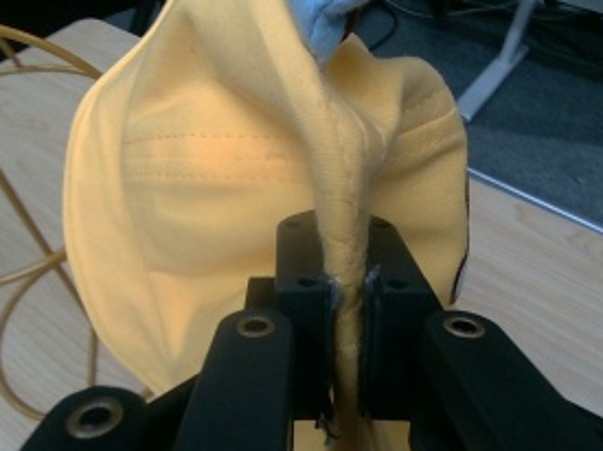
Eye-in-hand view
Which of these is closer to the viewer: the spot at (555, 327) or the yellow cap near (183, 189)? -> yellow cap near (183, 189)
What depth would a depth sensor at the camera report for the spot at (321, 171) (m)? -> 0.088
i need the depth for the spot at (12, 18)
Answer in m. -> 1.304
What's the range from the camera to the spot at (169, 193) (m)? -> 0.142
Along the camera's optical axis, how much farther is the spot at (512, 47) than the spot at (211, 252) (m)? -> 1.398
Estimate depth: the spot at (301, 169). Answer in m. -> 0.122
